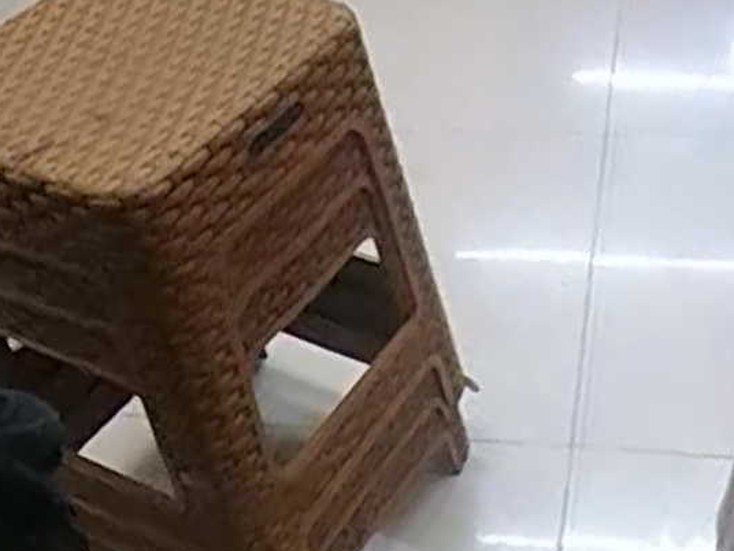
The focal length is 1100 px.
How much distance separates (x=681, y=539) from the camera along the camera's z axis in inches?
43.72

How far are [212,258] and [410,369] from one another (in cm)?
34.2

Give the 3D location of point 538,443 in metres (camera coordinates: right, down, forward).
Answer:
(0.185, 0.181, 1.170)

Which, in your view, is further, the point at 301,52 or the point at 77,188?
the point at 301,52

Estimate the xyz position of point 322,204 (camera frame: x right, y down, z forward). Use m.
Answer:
(-0.034, -0.055, 0.855)

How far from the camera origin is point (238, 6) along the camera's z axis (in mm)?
890

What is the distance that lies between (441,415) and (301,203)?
0.357 meters

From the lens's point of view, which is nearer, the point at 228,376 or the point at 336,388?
the point at 228,376

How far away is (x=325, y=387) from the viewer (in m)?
1.284

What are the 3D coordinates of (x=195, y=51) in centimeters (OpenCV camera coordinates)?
(-13.3, -17.3, 86.1)

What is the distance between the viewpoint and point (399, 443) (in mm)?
1080

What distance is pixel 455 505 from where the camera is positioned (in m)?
1.191

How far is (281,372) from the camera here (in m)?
1.299

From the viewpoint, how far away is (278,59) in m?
0.816

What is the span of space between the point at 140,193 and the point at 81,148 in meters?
0.065

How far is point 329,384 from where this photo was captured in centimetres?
128.2

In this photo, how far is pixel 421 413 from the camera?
3.562 feet

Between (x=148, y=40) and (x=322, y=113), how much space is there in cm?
15.9

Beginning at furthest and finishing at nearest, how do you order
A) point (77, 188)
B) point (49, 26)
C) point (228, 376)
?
point (49, 26) → point (228, 376) → point (77, 188)

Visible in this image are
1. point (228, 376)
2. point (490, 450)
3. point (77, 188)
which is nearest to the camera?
point (77, 188)

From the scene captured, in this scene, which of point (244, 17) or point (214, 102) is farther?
point (244, 17)

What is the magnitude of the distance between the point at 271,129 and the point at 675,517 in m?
0.618

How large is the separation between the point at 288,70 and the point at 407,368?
13.93 inches
